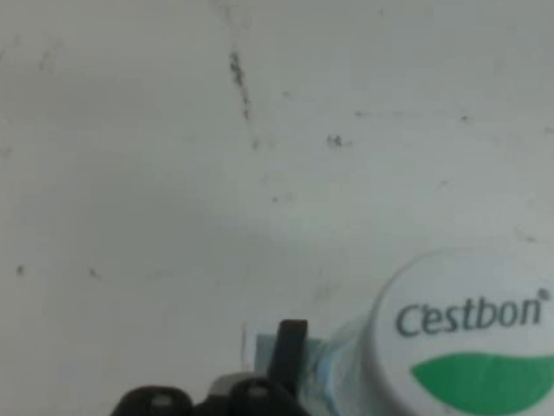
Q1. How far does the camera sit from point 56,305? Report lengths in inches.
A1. 12.9 inches.

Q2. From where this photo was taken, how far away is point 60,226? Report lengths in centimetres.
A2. 34.3 centimetres.

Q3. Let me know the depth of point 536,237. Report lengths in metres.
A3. 0.351 metres.

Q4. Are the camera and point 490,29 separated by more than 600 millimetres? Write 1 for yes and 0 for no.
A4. 0

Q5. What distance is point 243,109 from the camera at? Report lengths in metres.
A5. 0.375 metres.

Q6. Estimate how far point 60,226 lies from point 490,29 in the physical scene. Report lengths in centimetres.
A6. 23.1 centimetres.

